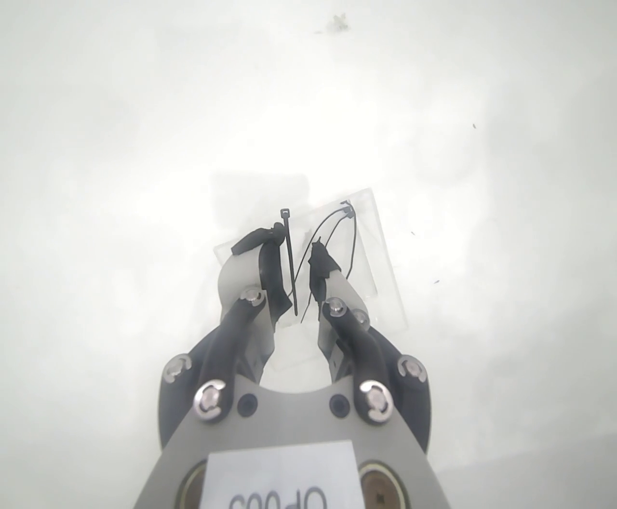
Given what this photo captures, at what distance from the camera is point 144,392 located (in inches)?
7.77

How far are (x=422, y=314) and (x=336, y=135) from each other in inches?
6.21

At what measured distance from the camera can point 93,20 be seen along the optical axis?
0.411ft

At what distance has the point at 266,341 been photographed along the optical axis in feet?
0.287

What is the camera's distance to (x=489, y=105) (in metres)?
0.140

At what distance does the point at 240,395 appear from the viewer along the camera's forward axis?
62 millimetres

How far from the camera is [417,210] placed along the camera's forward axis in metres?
0.158

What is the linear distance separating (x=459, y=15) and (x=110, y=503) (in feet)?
1.706

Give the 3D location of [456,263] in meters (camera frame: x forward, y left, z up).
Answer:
(0.169, -0.126, -0.008)

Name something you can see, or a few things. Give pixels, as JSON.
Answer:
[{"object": "straight black zip tie", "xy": [291, 263]}, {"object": "small clear plastic plate", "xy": [383, 283]}]

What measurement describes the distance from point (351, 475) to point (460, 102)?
197 millimetres

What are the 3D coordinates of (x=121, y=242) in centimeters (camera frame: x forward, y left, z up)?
(16.0, 13.1, 0.8)

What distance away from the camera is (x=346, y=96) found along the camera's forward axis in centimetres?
13.7

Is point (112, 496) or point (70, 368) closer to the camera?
point (70, 368)

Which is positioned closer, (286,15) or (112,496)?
(286,15)

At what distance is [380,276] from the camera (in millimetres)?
171

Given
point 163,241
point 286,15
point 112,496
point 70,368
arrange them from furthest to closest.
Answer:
point 112,496 > point 70,368 > point 163,241 > point 286,15

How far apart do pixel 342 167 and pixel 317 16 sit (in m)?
0.085
